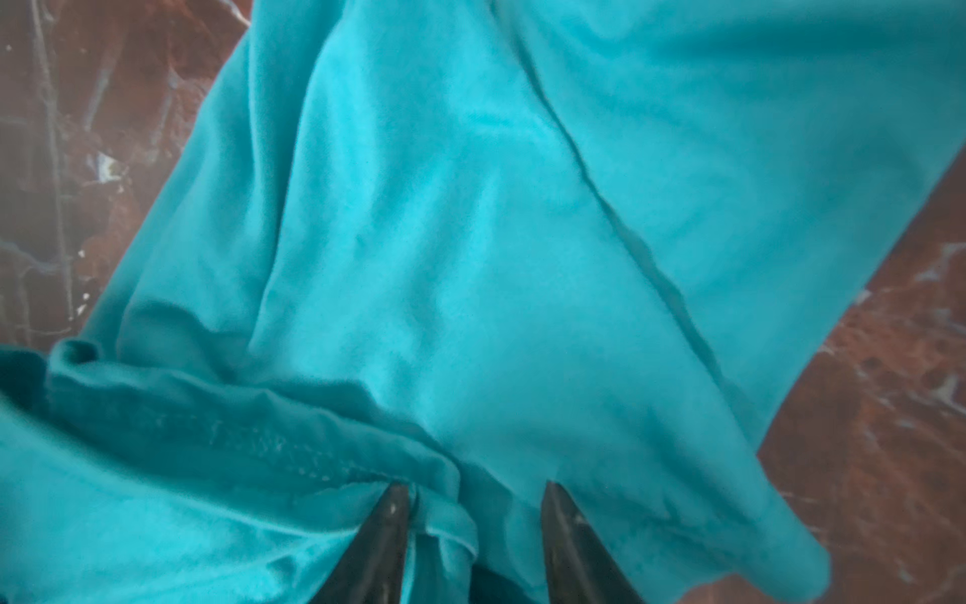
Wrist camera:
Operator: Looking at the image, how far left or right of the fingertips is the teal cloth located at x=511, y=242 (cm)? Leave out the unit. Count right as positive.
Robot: +1.2
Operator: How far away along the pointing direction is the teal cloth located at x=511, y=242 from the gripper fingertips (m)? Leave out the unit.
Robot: 0.031
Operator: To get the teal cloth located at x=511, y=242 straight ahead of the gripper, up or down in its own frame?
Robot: up
